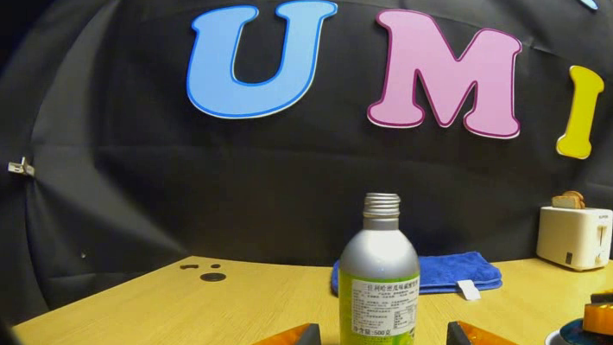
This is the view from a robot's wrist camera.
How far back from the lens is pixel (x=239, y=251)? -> about 0.569 meters
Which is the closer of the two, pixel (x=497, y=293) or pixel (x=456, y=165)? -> pixel (x=497, y=293)
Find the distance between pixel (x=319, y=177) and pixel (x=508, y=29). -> about 0.594 meters
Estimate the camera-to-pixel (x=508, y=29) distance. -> about 0.446 meters
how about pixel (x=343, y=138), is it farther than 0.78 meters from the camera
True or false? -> false
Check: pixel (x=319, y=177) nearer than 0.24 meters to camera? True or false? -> false
